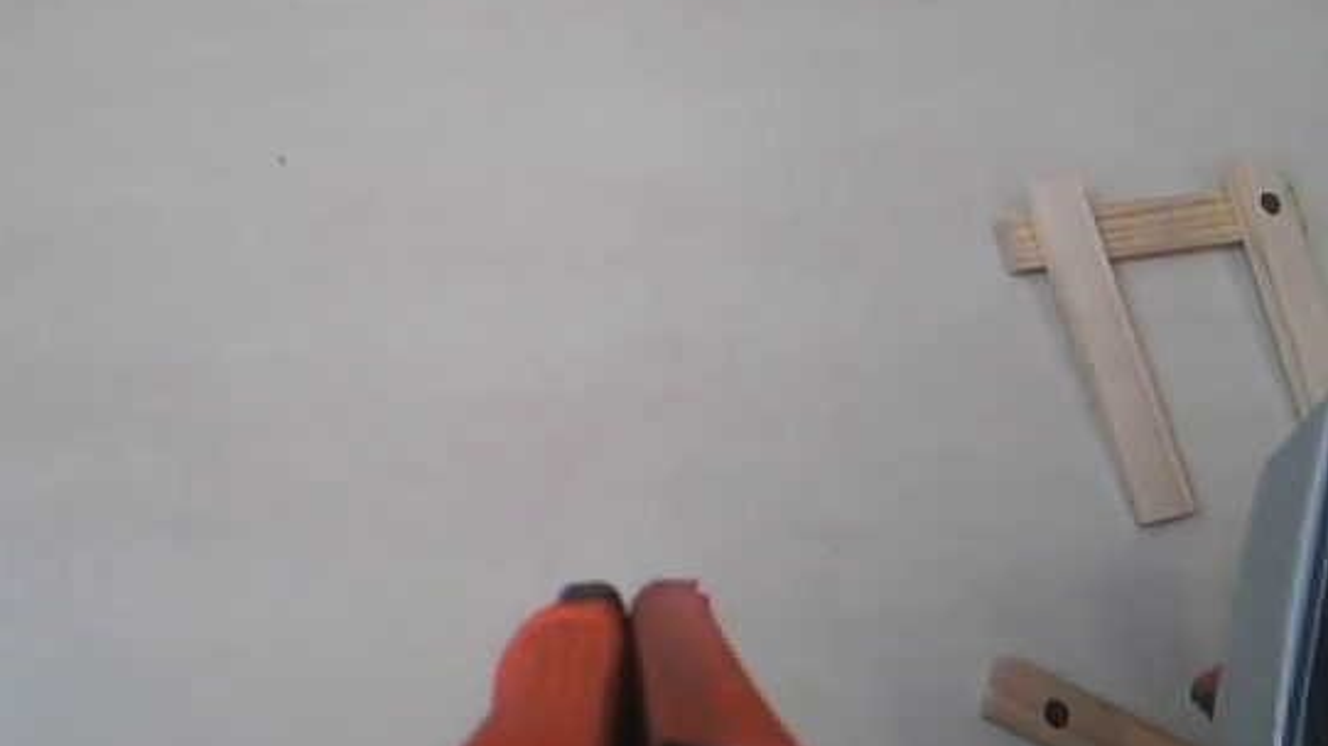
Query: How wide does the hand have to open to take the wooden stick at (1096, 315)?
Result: Looks like 0.020 m.
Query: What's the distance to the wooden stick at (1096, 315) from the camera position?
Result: Roughly 0.379 m.
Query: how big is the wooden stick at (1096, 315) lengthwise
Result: Best guess, 0.114 m.
